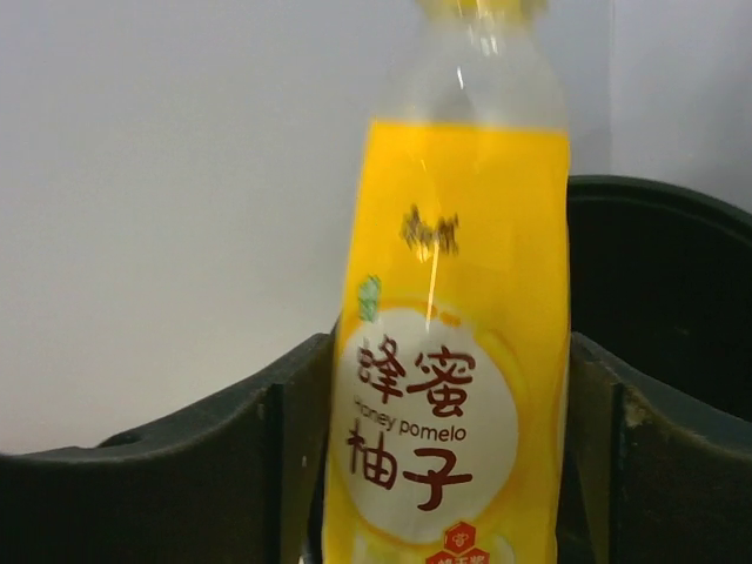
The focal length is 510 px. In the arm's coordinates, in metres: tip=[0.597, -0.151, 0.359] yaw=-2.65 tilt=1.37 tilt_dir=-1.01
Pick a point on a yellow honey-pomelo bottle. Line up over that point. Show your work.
Yellow honey-pomelo bottle: pixel (450, 235)
Spot straight below the gripper: (447, 342)
Error right in the picture: about 0.010 m
Error up in the picture: about 0.015 m
Picture right, in the arm's axes = (cos(yaw), sin(yaw)) = (cos(-2.65), sin(-2.65)) = (-0.882, -0.472)
Picture up, in the arm's axes = (-sin(yaw), cos(yaw)) = (0.472, -0.882)
Move = error right * picture right + error up * picture up = 0.010 * (-0.882, -0.472) + 0.015 * (0.472, -0.882) = (-0.002, -0.018) m
New position = tip + move = (0.597, -0.151) + (-0.002, -0.018) = (0.595, -0.169) m
Distance to move = sqrt((-0.002)^2 + (-0.018)^2) = 0.018 m
Already lined up (within 0.02 m)? 0.018 < 0.02, so yes
